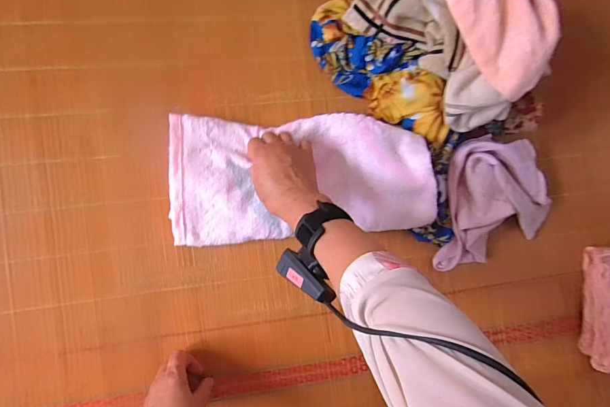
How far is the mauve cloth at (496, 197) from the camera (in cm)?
55.8
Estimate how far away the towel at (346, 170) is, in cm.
51.7
